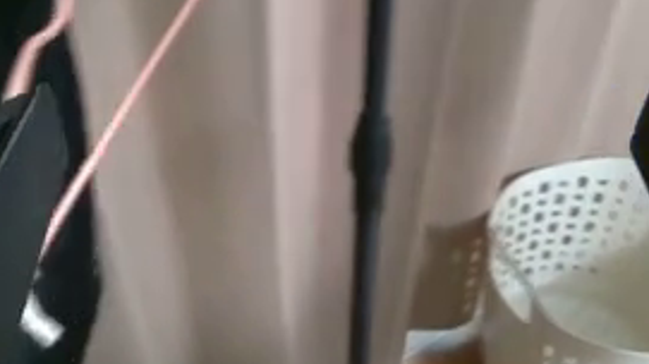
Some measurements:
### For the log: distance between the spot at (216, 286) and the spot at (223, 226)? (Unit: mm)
118 millimeters

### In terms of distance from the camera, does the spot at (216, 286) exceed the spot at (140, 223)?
yes

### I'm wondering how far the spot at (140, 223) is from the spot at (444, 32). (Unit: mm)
385 millimeters

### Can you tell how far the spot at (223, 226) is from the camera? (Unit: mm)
897 millimeters

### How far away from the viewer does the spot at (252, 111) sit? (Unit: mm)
767 millimeters

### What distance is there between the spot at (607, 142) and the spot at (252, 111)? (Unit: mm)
796 millimeters

